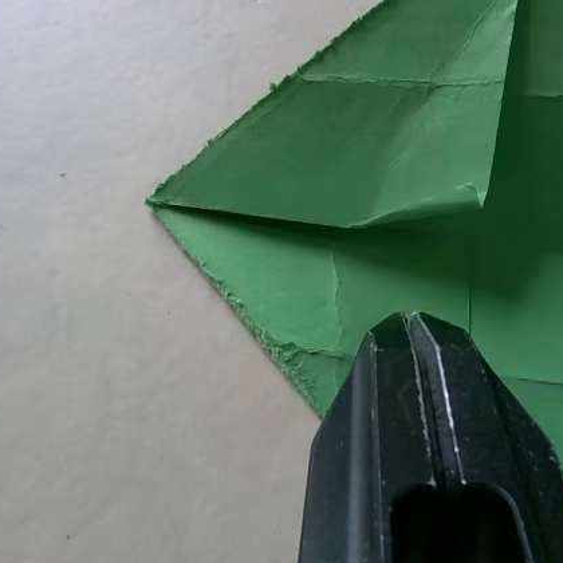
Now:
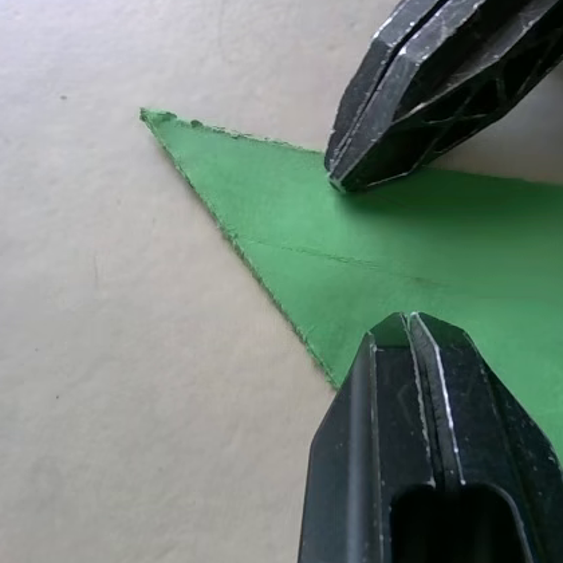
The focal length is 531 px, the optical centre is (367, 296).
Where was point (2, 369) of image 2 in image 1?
[3, 503]
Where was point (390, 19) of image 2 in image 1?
moved
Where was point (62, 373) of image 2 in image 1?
[73, 504]
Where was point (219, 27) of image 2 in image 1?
[227, 91]
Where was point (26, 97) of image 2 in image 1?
[21, 176]
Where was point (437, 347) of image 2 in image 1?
on the gripper
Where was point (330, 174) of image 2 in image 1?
moved
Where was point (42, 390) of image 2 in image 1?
[51, 527]
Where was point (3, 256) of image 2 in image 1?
[0, 364]
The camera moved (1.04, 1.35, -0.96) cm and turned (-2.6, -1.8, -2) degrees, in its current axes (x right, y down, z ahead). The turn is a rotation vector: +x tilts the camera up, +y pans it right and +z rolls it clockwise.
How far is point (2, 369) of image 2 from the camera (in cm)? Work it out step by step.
Match in image 1: (3, 503)
Lens distortion: too large to triangulate
Depth ≈ 9.3 cm
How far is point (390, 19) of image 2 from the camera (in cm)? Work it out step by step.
Match in image 1: it moved, so can't triangulate
Depth ≈ 11.3 cm
